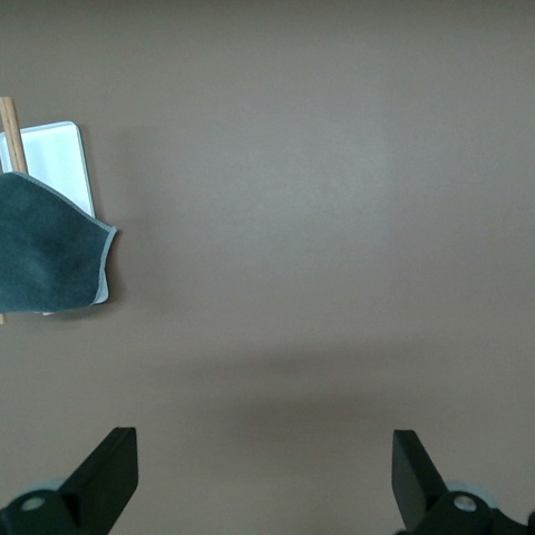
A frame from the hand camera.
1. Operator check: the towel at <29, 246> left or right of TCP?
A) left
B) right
A) left
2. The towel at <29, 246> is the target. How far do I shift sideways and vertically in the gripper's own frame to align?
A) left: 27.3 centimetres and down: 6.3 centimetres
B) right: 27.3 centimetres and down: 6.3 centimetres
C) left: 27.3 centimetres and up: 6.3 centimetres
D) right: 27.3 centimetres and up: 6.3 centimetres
C) left: 27.3 centimetres and up: 6.3 centimetres
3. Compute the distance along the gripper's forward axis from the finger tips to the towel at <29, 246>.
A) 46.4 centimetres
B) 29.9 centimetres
B) 29.9 centimetres
